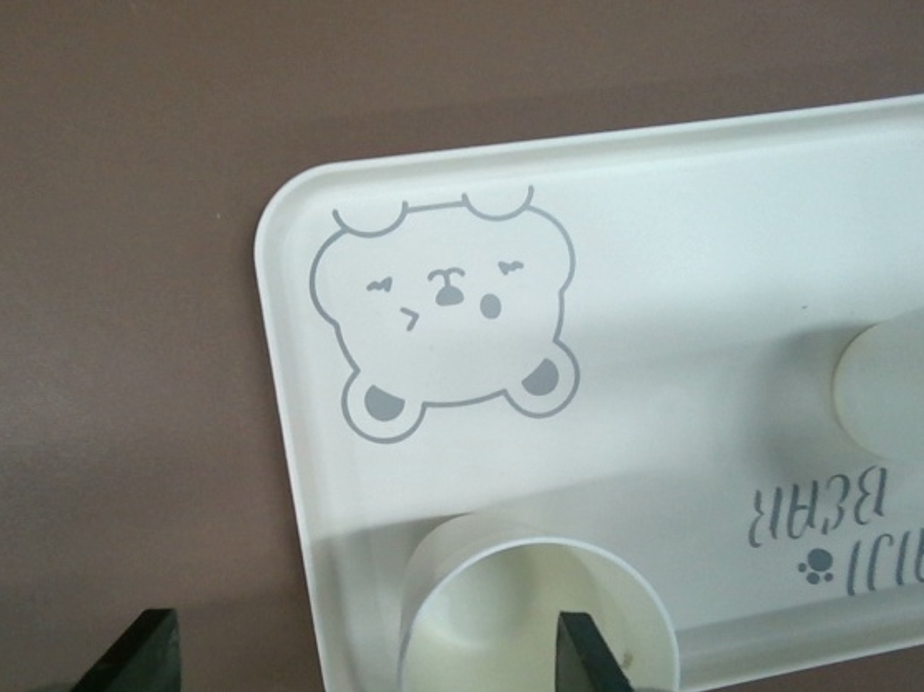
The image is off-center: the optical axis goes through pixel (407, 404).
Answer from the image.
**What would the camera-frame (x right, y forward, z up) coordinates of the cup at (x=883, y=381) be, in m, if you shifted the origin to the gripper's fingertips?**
(0.196, 0.084, 0.071)

